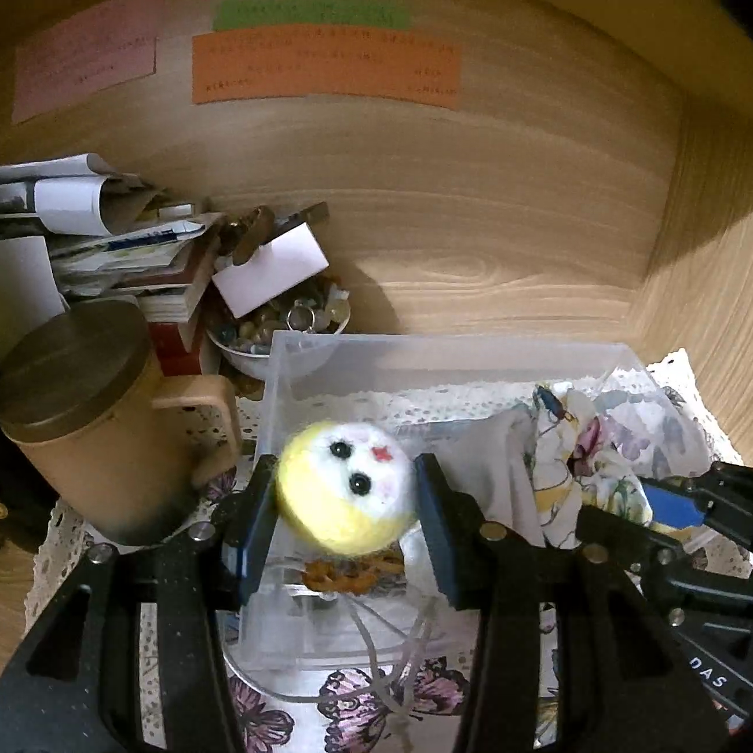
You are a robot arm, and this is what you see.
**Question:** Along the image's horizontal, which way should someone push the tan mug to move it toward the yellow plush ball, left or right?
**Answer:** right

**Question:** If objects are stored in an array ordered by image column, with index 0 at the left, which gets the last index: the yellow plush ball or the tan mug?
**Answer:** the yellow plush ball

